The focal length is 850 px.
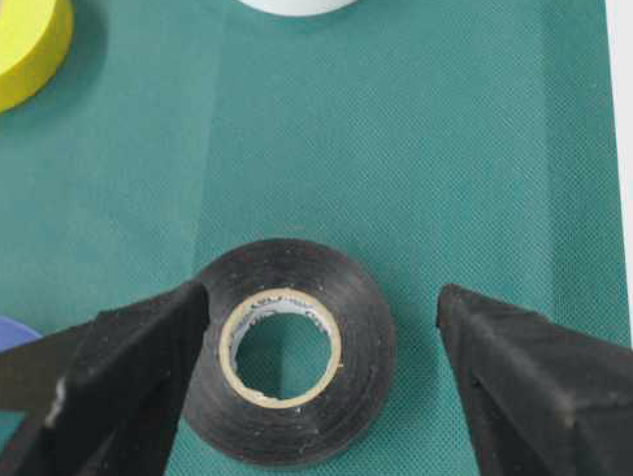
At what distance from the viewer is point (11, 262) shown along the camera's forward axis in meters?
0.288

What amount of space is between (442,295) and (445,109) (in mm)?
160

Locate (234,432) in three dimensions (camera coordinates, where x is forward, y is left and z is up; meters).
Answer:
(0.245, 0.024, -0.057)

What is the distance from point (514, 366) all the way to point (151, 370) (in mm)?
51

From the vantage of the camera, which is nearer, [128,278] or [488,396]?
[488,396]

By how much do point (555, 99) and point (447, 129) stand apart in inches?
1.58

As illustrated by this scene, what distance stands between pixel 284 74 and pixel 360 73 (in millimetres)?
28

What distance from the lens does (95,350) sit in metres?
0.110

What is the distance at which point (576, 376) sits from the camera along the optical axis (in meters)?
0.099

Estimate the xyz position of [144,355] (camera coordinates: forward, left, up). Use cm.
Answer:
(11.8, 2.4, -1.6)

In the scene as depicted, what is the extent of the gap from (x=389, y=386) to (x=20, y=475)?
0.583ft

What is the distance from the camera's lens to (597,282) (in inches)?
10.81

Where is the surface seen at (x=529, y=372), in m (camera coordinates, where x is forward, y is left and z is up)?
(0.105, -0.027, -0.017)

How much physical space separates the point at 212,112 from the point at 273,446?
125 mm

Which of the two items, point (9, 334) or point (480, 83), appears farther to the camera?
point (480, 83)

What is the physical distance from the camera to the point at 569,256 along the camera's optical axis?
0.278m

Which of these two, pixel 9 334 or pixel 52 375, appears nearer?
pixel 52 375

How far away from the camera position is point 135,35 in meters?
0.319

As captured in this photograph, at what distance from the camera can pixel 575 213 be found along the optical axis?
28.4cm

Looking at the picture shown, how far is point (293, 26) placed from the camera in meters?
0.317

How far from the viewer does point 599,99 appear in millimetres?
299

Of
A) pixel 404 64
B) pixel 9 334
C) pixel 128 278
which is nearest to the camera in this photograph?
pixel 9 334

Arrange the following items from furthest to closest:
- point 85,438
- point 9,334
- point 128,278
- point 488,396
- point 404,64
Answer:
point 404,64, point 128,278, point 9,334, point 488,396, point 85,438
